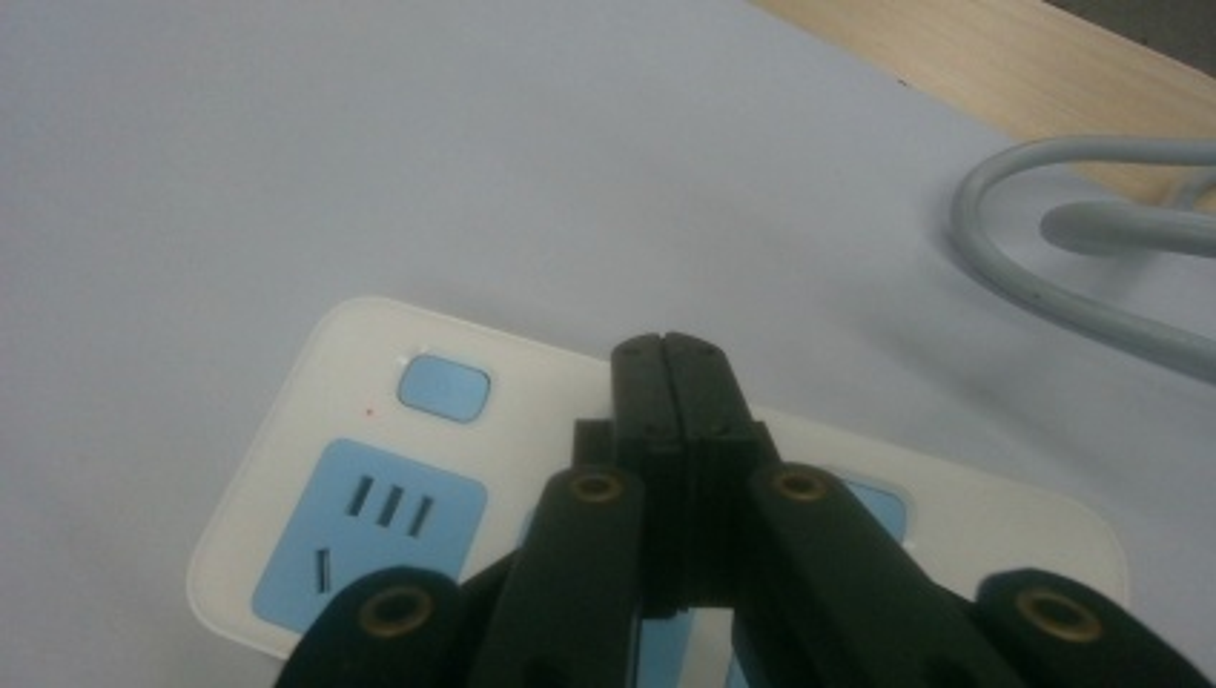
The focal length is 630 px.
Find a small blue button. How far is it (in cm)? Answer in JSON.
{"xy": [445, 388], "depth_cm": 12.7}
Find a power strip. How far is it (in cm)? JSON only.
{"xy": [417, 440], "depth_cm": 12.2}
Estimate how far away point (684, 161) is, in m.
0.185
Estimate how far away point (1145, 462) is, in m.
0.152
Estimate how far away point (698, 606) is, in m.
0.081
